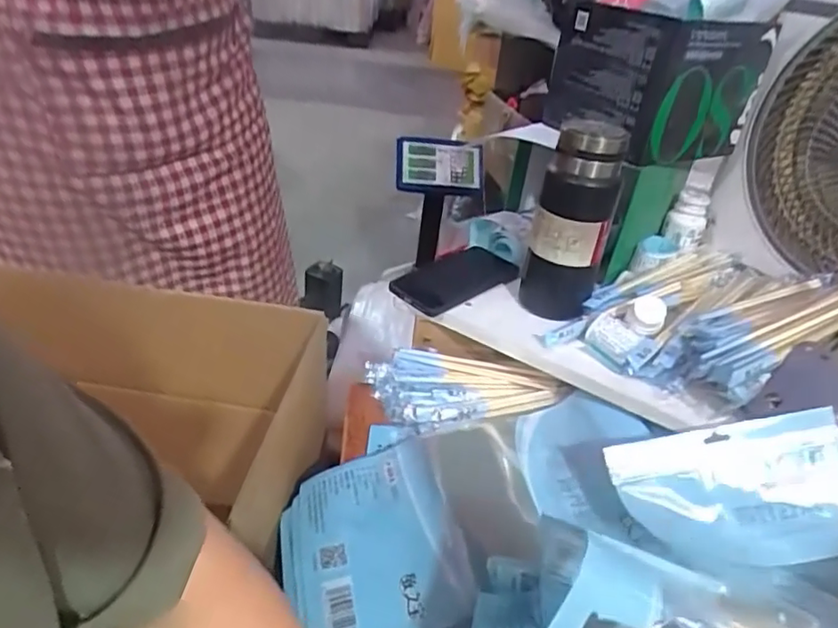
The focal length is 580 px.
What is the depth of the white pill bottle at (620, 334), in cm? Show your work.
Opposite edges: (660, 298), (600, 360)
Real size ≈ 9.3 cm
Size in the image = √((660 − 600)² + (360 − 298)²) = 86 px
Distance from the camera = focal length × real size / size in the image = 580 × 9.3 / 86 = 62.7 cm
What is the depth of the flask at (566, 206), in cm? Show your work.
Opposite edges: (597, 120), (546, 318)
Real size ≈ 22.6 cm
Size in the image = √((597 − 546)² + (318 − 120)²) = 204 px
Distance from the camera = focal length × real size / size in the image = 580 × 22.6 / 204 = 64.3 cm
